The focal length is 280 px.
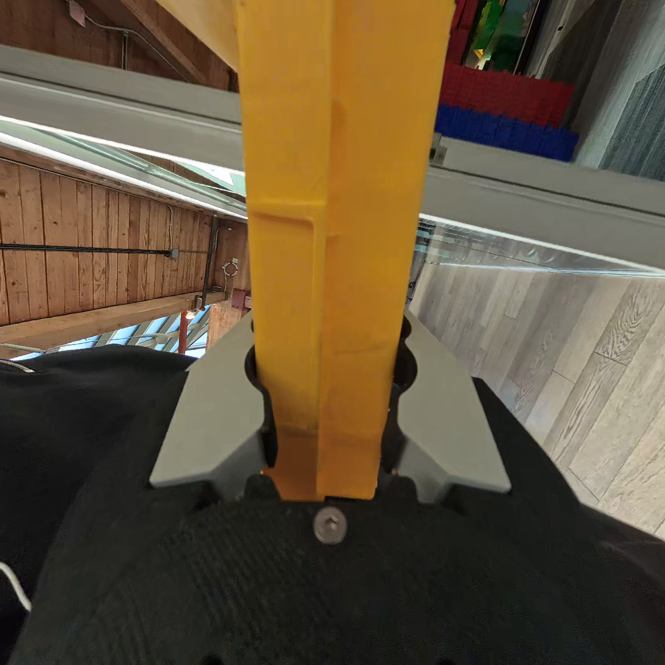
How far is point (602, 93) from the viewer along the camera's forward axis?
1.566 m

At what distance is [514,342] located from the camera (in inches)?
68.52

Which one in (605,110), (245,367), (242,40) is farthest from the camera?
(605,110)

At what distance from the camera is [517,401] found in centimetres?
156.3

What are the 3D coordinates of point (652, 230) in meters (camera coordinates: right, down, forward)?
(0.615, -0.196, 0.536)

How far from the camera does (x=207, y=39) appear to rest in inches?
15.50

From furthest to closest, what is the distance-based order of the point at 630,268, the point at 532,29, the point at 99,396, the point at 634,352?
the point at 532,29
the point at 630,268
the point at 634,352
the point at 99,396

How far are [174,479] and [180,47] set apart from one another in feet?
14.319

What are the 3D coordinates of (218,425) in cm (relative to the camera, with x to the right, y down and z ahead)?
(-3.0, 2.4, 7.2)

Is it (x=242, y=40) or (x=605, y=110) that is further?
(x=605, y=110)

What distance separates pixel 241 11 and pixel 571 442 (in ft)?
5.129

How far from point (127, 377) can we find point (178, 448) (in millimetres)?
287

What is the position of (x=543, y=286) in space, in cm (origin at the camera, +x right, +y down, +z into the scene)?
(121.7, -26.5, 161.0)

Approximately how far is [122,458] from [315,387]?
0.055 metres

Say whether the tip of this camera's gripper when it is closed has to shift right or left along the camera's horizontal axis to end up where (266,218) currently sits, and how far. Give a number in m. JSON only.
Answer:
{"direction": "left", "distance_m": 0.018}

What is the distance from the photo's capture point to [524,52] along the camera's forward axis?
2.849 m

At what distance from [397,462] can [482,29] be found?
451.0 centimetres

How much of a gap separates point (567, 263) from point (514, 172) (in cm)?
121.9

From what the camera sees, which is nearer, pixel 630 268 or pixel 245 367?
pixel 245 367

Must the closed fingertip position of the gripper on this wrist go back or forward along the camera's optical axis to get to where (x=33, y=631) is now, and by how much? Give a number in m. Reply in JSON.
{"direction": "back", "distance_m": 0.111}

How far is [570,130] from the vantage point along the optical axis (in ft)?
5.836

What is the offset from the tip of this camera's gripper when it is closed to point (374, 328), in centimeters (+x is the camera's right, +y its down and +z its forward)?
(1.5, 1.3, -5.6)

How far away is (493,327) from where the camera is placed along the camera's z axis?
6.761 ft

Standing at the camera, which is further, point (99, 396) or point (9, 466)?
point (99, 396)

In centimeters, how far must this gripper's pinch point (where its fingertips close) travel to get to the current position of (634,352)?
136.3

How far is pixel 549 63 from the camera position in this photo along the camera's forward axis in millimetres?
2359

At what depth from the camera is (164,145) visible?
2.081 ft
